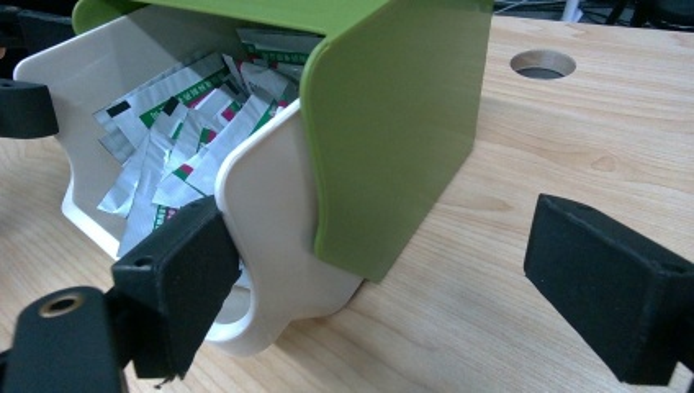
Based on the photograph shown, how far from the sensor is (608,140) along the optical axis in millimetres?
227

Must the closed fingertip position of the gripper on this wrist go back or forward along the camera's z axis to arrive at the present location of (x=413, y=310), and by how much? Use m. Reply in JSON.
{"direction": "forward", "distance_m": 0.059}

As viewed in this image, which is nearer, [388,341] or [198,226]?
[198,226]

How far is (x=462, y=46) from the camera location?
160 mm

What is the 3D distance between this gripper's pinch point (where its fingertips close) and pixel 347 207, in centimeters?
1.6

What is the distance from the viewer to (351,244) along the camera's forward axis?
0.14 meters

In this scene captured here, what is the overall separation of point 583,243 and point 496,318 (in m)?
0.10

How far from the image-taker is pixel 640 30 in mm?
309

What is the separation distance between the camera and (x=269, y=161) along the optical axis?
83mm

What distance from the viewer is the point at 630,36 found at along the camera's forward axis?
30.5 centimetres

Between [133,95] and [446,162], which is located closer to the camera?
[133,95]

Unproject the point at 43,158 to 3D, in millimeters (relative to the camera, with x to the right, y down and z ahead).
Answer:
(-268, -35, 312)

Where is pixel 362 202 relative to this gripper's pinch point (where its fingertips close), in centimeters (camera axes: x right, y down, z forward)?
(-0.3, -0.6, 2.1)

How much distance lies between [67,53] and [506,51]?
12.62 inches

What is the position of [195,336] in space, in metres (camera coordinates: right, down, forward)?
(-0.030, 0.028, 0.070)

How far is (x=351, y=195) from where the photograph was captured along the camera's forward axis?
0.12 metres

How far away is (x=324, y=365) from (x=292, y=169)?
108 mm

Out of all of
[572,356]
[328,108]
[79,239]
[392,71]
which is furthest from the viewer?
[79,239]

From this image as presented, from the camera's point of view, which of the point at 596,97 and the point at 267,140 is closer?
the point at 267,140

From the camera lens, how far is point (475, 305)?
0.17 meters

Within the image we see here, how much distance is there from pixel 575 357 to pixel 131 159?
219 millimetres

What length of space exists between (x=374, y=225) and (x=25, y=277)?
8.98 inches

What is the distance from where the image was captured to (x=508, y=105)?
0.27m

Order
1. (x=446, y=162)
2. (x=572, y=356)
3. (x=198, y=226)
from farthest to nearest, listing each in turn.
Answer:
(x=446, y=162)
(x=572, y=356)
(x=198, y=226)

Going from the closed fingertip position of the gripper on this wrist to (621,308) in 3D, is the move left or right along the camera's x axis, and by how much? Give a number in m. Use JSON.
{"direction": "right", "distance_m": 0.044}

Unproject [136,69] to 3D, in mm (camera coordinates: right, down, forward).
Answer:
(-102, -63, 173)

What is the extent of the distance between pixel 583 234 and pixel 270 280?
79 mm
